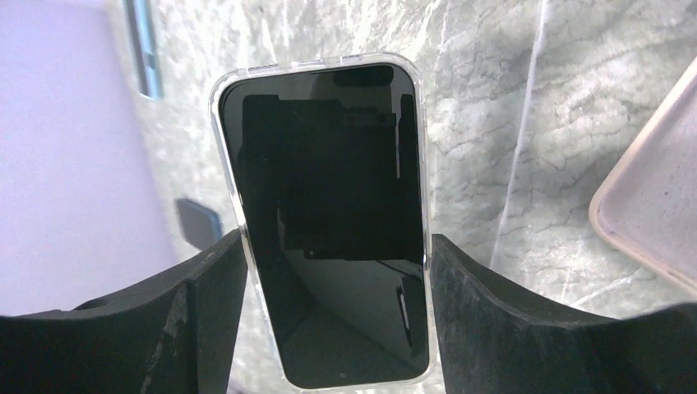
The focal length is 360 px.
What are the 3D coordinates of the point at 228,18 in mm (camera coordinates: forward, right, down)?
(323, -116, -162)

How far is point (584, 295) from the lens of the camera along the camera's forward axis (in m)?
0.153

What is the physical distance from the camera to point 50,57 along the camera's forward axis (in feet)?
2.039

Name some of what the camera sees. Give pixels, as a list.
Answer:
- clear case [328,189]

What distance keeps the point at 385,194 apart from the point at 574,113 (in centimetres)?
8.3

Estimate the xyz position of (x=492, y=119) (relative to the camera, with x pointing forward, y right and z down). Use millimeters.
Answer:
(165, 64, -35)

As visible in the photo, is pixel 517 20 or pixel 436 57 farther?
pixel 436 57

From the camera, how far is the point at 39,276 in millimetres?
585

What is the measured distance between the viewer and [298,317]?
0.150m

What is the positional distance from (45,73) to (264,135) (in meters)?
0.732

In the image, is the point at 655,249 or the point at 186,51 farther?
the point at 186,51

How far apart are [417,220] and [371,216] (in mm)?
17

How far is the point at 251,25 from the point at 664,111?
28.7 cm

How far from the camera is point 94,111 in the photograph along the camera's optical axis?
2.148 feet

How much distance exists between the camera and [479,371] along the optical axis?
0.086m

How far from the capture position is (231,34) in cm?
32.7

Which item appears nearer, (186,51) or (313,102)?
(313,102)

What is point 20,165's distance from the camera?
0.584m
